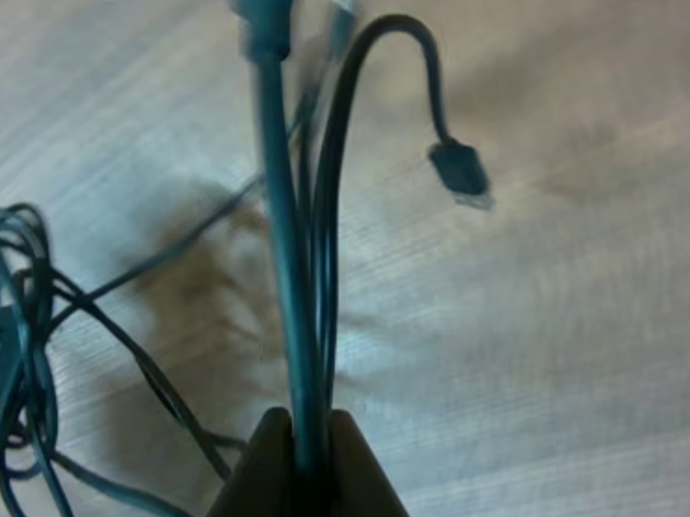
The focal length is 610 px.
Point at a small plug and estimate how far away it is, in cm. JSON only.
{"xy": [460, 172], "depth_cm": 23.0}
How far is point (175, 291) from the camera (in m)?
0.291
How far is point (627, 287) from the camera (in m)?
0.201
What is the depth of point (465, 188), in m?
0.229
